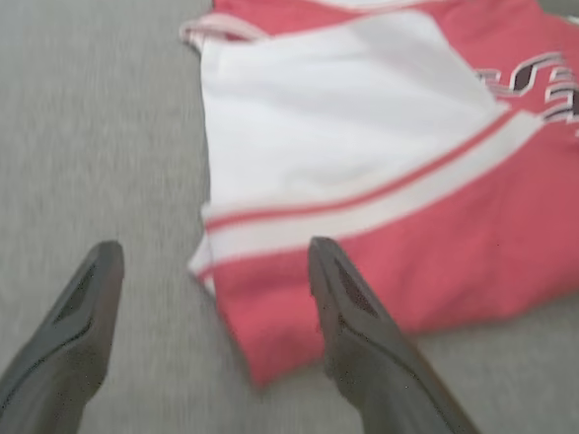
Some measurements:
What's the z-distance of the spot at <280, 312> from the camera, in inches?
Somewhere near 5.2 in.
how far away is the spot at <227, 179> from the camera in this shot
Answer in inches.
The spot at <227, 179> sits about 6.5 in away.
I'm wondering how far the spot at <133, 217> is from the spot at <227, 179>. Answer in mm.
Straight line: 35 mm.
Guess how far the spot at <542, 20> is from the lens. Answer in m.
Depth: 0.298 m.
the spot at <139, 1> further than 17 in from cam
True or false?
false
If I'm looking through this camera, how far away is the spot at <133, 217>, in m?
Close to 0.154 m.
